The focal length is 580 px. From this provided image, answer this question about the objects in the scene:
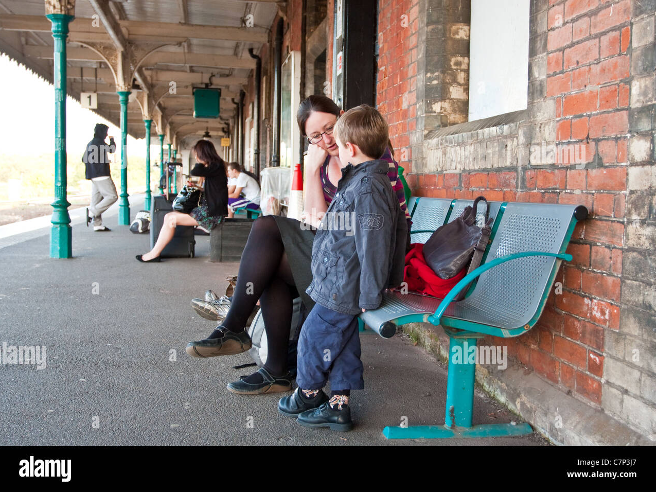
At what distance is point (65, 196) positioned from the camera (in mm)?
6799

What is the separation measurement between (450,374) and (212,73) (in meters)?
17.8

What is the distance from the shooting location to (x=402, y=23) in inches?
164

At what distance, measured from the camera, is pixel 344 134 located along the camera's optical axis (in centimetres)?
226

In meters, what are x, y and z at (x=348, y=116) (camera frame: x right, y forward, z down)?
(0.08, 2.26, -0.50)

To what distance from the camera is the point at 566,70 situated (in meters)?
2.25

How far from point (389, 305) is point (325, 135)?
0.98 metres

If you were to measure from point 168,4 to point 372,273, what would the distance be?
11.3m

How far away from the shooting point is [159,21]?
12.1 metres

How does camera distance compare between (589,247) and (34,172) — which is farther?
(34,172)

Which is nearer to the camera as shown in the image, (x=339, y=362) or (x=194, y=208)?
(x=339, y=362)

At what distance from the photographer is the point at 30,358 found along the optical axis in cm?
305

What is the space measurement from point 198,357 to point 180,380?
0.71 feet

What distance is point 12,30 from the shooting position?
39.7 feet

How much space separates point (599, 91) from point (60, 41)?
655cm

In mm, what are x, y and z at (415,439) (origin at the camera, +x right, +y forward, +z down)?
(328, 2188, 726)

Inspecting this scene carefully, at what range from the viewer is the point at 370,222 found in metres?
2.09

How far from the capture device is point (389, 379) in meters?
2.89

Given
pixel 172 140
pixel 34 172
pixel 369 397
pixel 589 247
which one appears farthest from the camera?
pixel 34 172

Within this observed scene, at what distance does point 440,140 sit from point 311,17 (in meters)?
5.95

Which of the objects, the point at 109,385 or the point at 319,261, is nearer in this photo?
the point at 319,261

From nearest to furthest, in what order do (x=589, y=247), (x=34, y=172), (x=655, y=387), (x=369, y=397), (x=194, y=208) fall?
(x=655, y=387) → (x=589, y=247) → (x=369, y=397) → (x=194, y=208) → (x=34, y=172)

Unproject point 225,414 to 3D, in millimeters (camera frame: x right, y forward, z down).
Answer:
(-421, 2394, 693)
